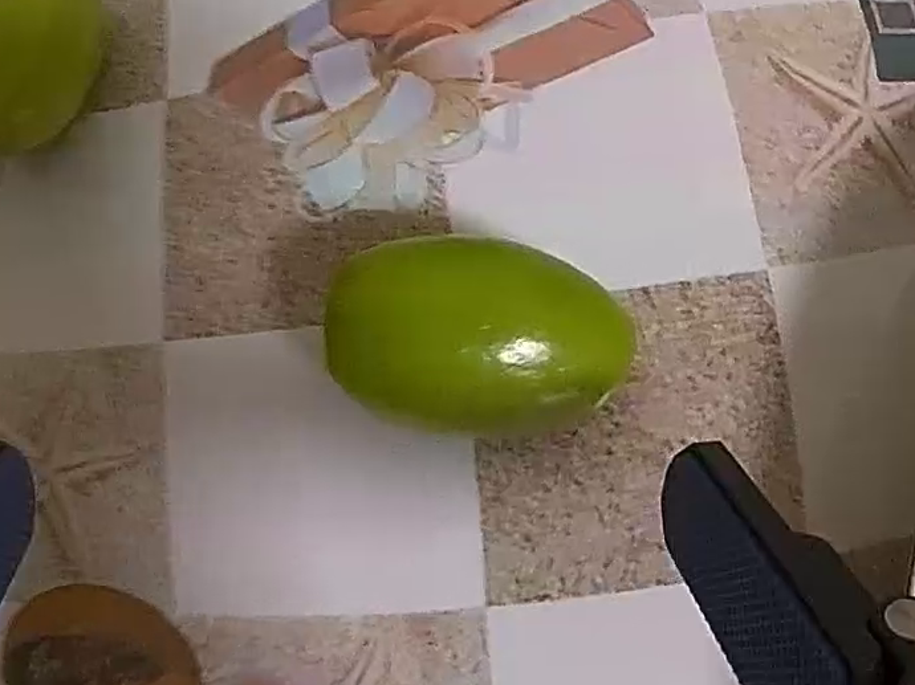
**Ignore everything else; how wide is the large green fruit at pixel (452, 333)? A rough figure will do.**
3 centimeters

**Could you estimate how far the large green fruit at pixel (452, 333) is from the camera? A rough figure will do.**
13 centimeters

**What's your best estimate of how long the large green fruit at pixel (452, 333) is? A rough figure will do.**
6 centimeters

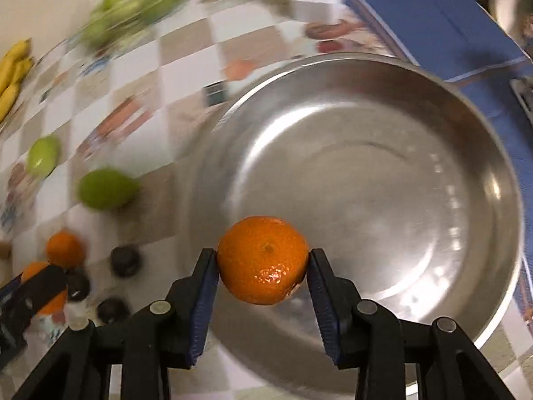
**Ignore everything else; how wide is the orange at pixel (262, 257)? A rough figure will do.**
4 centimeters

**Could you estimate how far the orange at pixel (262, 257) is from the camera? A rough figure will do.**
10 centimeters

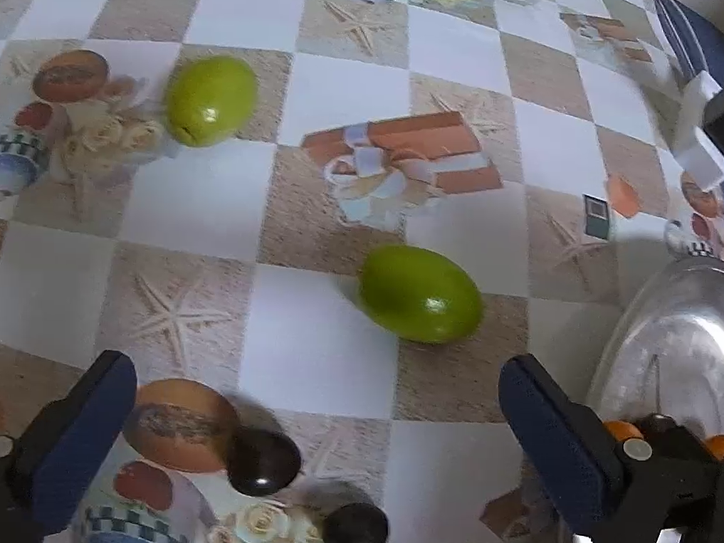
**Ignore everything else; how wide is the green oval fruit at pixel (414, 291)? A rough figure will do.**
4 centimeters

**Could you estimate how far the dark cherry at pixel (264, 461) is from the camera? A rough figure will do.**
14 centimeters

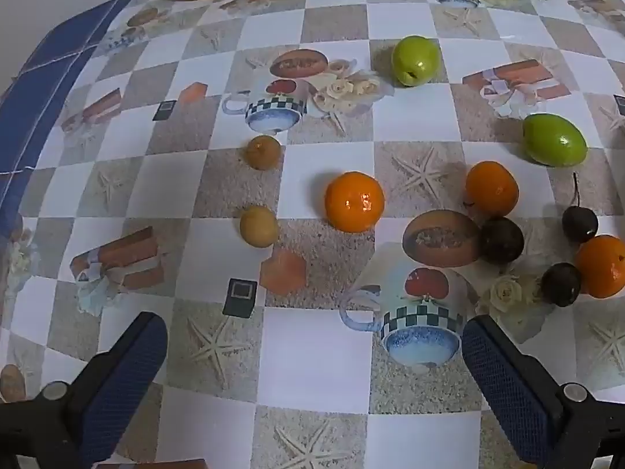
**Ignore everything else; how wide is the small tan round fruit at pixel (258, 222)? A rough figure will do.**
2 centimeters

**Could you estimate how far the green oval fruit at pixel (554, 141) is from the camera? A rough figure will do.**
20 centimeters

